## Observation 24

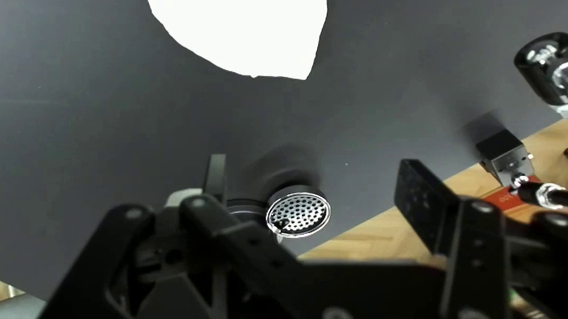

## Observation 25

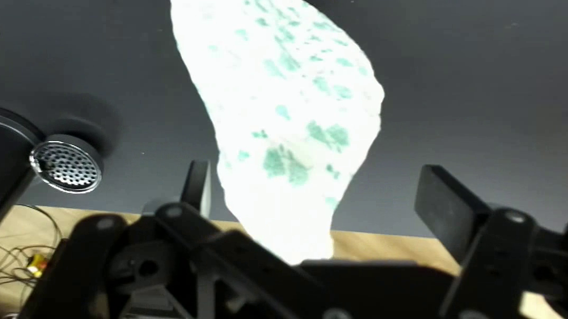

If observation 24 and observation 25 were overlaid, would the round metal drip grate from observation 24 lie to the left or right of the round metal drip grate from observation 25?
right

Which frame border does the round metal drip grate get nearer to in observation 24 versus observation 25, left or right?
right

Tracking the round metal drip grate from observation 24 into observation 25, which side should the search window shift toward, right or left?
left

